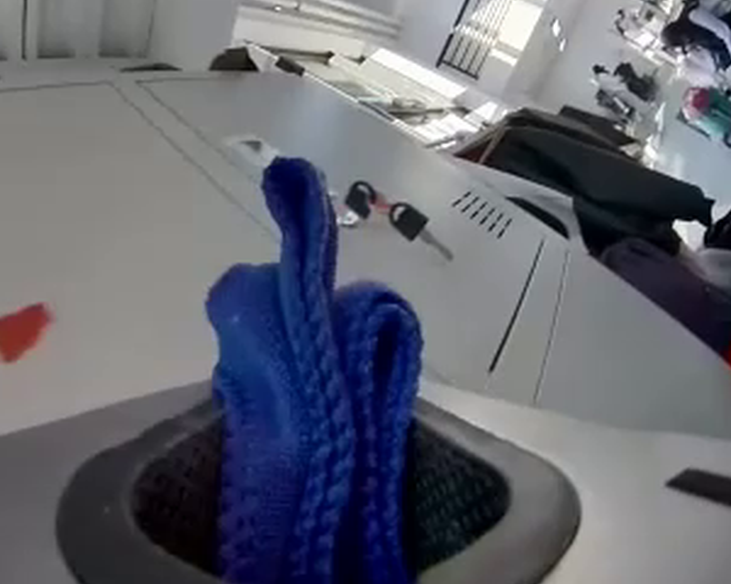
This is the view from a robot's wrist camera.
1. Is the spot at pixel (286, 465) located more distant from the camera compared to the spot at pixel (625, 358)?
No
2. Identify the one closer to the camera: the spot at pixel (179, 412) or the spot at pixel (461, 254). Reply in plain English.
That would be the spot at pixel (179, 412).
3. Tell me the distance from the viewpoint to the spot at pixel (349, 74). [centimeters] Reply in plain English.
About 460.0 centimetres from the camera.
